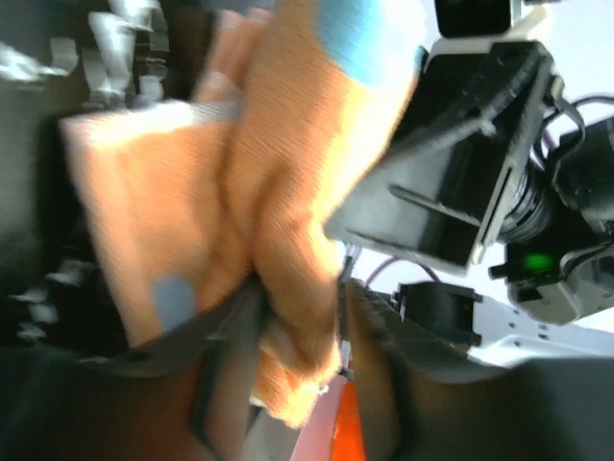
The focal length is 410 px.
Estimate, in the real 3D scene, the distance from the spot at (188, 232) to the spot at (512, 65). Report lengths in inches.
5.7in
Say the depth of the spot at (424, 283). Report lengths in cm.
44.3cm
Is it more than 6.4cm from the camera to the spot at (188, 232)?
yes
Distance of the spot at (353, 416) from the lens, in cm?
56.7cm
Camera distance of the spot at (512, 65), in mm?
167mm
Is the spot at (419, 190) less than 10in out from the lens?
yes
